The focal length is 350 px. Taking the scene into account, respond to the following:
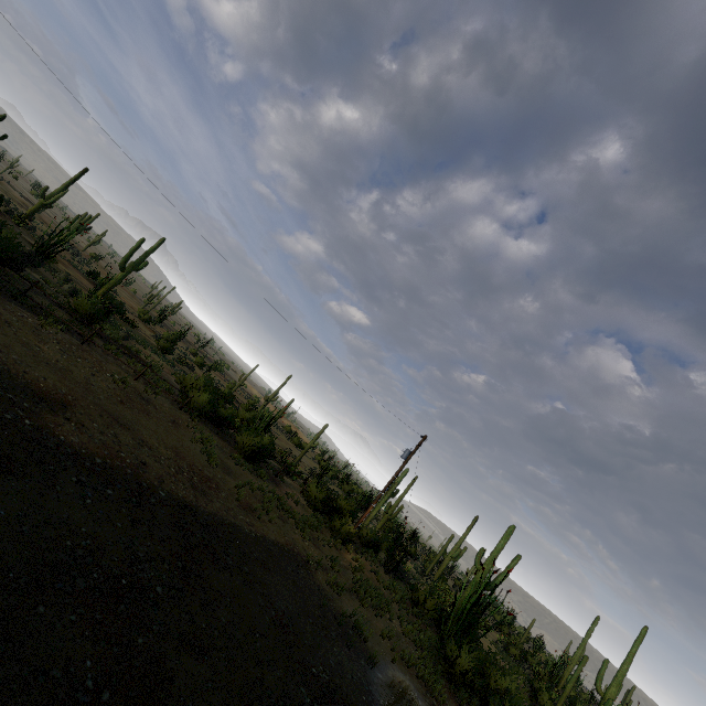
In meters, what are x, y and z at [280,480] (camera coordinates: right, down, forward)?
(-4.50, 7.93, 21.97)

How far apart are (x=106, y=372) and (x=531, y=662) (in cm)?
5683

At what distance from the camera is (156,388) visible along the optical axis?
57.2 feet

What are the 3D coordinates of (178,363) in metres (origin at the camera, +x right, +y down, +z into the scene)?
(-19.81, 1.19, 40.00)

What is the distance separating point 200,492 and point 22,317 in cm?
854

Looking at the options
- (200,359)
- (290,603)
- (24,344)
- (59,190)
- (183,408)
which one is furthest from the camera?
(200,359)

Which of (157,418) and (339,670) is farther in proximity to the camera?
(157,418)

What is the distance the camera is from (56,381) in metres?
9.55

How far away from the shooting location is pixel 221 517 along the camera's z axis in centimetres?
1066

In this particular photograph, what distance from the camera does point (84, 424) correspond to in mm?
8805

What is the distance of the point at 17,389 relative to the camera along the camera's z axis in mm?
7621

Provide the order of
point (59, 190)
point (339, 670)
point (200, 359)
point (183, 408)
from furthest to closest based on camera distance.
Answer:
point (200, 359) > point (59, 190) > point (183, 408) > point (339, 670)

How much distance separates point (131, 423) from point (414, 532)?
67.4m

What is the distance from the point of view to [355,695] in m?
8.18

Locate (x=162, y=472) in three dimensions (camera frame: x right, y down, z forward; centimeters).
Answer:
(-548, 345, 1016)

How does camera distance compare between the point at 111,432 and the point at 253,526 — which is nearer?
the point at 111,432

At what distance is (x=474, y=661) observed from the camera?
48.6 feet

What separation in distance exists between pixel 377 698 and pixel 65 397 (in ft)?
36.4

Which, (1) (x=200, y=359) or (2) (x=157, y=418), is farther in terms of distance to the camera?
(1) (x=200, y=359)

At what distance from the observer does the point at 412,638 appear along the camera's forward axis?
15.9 metres

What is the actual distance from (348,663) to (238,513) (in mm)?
5610

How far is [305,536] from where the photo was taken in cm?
1576

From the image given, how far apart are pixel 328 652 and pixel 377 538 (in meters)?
15.9
